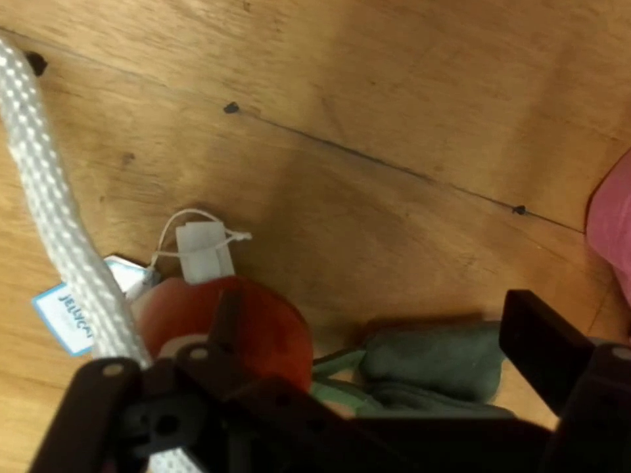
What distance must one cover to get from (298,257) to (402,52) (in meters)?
0.10

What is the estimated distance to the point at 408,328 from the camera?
240 mm

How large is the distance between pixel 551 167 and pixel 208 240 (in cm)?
16.7

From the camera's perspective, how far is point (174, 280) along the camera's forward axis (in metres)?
0.19

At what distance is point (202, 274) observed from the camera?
181 mm

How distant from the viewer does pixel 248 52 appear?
0.20 metres

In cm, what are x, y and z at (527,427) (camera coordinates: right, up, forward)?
(4.1, -3.7, 9.6)

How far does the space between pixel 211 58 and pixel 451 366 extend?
17.8 centimetres

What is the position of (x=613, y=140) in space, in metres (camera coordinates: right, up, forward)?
(0.143, 0.046, 0.243)

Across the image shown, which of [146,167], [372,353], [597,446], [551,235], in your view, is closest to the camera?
[597,446]

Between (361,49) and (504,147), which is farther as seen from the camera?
(504,147)

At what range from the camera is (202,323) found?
0.16m

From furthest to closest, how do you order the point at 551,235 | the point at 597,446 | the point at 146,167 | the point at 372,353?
the point at 551,235 > the point at 372,353 > the point at 146,167 > the point at 597,446

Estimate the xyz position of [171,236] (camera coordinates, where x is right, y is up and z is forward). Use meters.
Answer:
(-0.063, 0.000, 0.208)

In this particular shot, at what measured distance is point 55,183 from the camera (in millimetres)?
150

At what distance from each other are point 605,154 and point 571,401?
18.9 cm

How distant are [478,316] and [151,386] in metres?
0.19

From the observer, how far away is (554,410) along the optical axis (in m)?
0.13

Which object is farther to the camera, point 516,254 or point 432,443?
point 516,254

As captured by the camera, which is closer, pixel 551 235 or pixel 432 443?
pixel 432 443

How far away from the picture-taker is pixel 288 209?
0.709ft

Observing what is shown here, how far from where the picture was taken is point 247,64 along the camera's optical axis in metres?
0.20

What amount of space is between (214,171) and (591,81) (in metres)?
0.18
